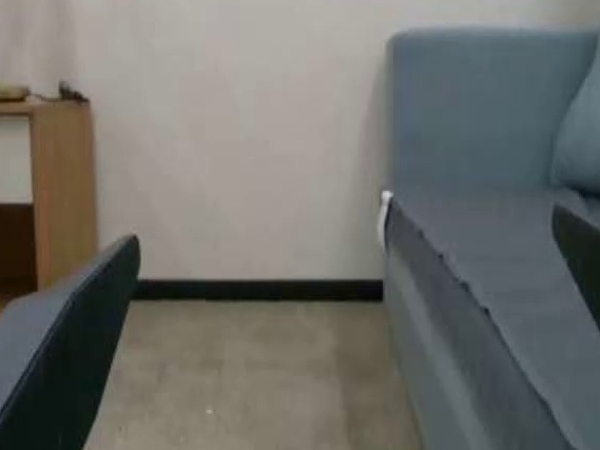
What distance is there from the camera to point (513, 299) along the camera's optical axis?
554mm

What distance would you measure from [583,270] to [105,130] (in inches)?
58.43

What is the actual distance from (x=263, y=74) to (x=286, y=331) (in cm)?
53.0

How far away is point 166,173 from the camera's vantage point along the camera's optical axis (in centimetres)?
147.4

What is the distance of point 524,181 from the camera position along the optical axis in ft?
4.14

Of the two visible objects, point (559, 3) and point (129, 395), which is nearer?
point (129, 395)

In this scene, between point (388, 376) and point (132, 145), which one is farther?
point (132, 145)

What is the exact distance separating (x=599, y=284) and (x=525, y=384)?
34.7 cm

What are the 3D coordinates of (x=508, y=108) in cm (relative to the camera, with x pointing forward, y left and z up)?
(125.5, -51.4, 21.6)

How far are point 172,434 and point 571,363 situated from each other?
735 millimetres

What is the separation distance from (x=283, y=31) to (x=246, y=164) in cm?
29.9

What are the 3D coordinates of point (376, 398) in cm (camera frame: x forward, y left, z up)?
(108.0, -15.8, -26.5)

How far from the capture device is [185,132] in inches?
57.35

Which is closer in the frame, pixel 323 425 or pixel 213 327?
pixel 323 425

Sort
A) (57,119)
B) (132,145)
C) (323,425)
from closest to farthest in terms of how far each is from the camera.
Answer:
(323,425) → (57,119) → (132,145)

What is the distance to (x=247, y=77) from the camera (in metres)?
1.43

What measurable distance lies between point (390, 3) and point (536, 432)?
3.794 ft

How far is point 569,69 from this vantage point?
4.046ft

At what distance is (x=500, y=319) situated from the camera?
1.676 feet

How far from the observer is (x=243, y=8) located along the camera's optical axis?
140.5 cm

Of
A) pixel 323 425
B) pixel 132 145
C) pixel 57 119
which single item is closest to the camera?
pixel 323 425

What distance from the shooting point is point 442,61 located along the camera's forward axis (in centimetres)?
126.9

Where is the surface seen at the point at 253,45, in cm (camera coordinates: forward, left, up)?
(142.0, 12.8, 37.4)
